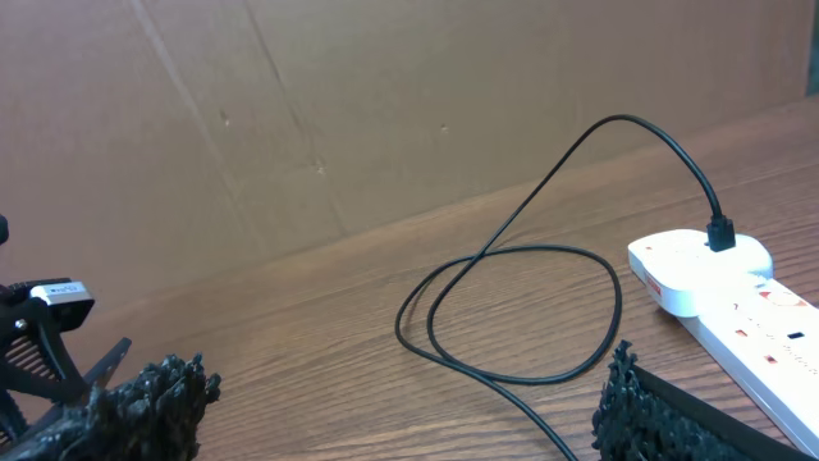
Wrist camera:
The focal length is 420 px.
Judging by eye, the black plug @ (721, 228) is 26.8 centimeters from the camera.
The arm's lateral step to align the jaws with the black plug @ (721, 228) is 20.4 centimeters right.
